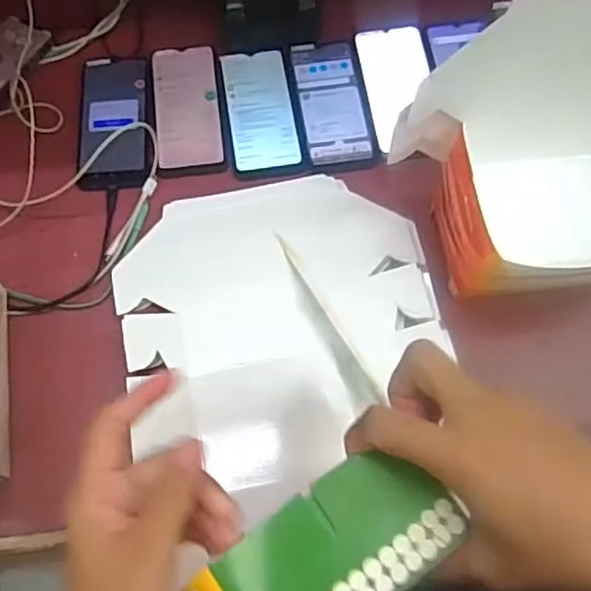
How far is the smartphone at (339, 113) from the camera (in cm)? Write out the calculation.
Opposite edges: (321, 44), (346, 167)
Physical size across the view ≈ 13.7 cm
Apparent size = √((346 − 321)² + (167 − 44)²) = 126 px
Focal length ≈ 650 px
Distance from the camera = focal length × physical size / apparent size = 650 × 13.7 / 126 = 70.7 cm
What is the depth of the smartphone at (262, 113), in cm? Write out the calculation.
Opposite edges: (252, 53), (270, 173)
Physical size across the view ≈ 13.2 cm
Apparent size = √((270 − 252)² + (173 − 53)²) = 121 px
Distance from the camera = focal length × physical size / apparent size = 650 × 13.2 / 121 = 70.9 cm
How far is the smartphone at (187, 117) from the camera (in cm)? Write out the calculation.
Opposite edges: (182, 49), (192, 172)
Physical size across the view ≈ 13.5 cm
Apparent size = √((192 − 182)² + (172 − 49)²) = 123 px
Distance from the camera = focal length × physical size / apparent size = 650 × 13.5 / 123 = 71.3 cm
